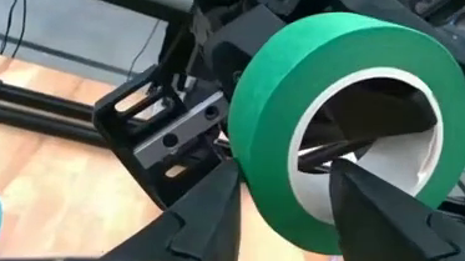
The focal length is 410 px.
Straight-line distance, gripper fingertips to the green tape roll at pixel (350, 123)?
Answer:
Estimated at 2.6 cm.
